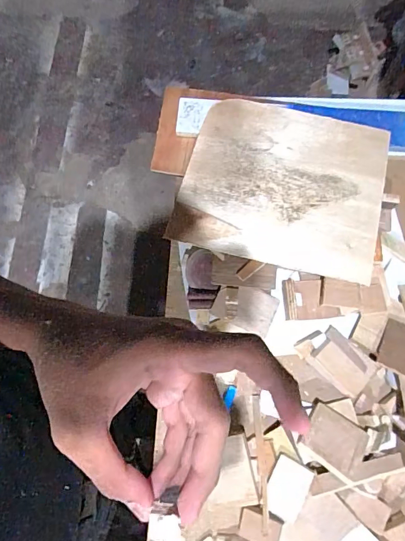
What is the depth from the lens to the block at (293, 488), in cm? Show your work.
Edge pixels: (299, 463), (275, 516)
Physical size across the view ≈ 8.6 cm
Size in pixels = √((299 − 275)² + (516 − 463)²) = 58 px
Focal length ≈ 390 px
Depth = focal length × physical size / size in pixels = 390 × 8.6 / 58 = 57.8 cm
